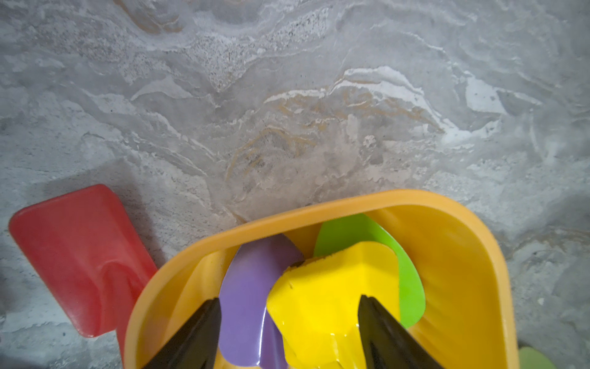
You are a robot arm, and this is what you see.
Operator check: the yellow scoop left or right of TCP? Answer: Right.
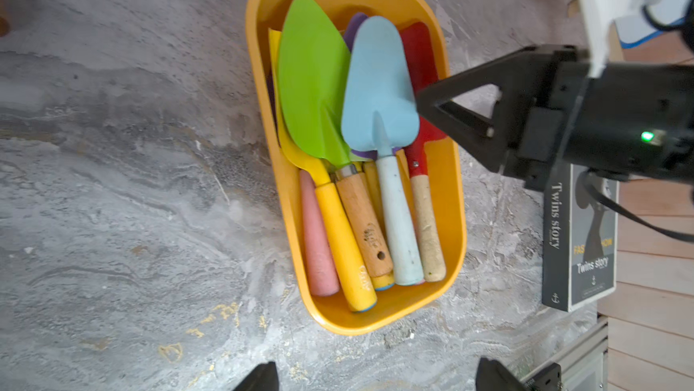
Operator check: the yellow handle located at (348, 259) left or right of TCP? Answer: Left.
